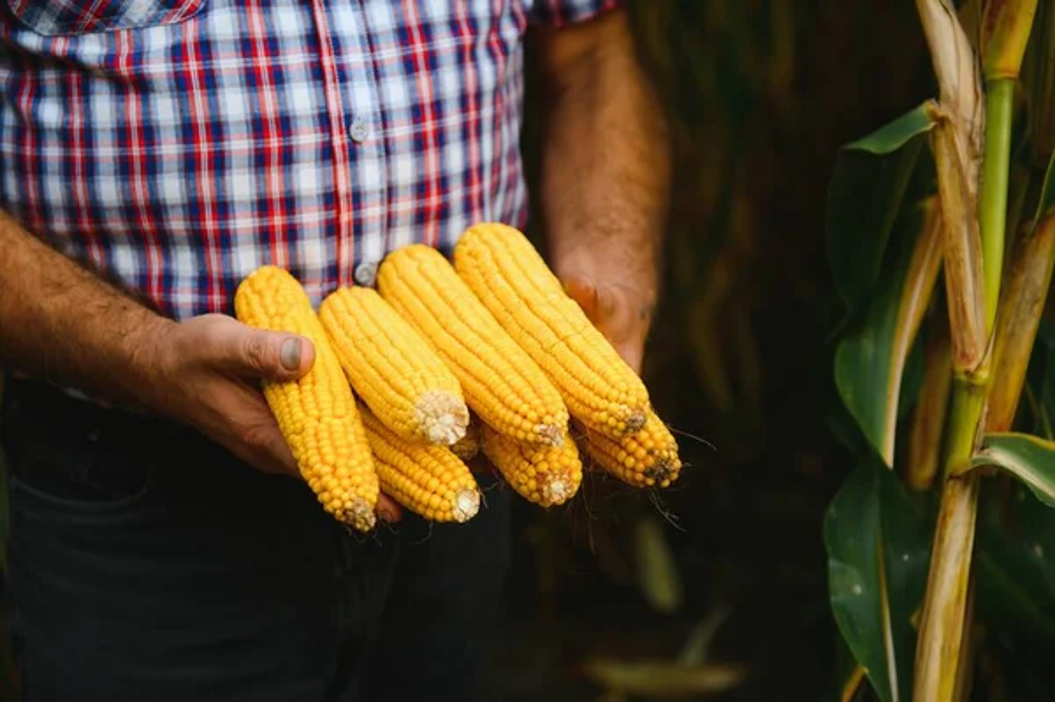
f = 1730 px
Measure the width of the yellow corn cob at (x=315, y=403) from the image. I need it in centimeters. Leave out the unit.
Answer: 5.2
Depth of the yellow corn cob at (x=315, y=403) from the viewer in centimeters? Leave out the unit.
Answer: 115.1
What is the real-world size of the yellow corn cob at (x=315, y=403) at its longest in centimeters? Leave out the unit.
Answer: 18.5
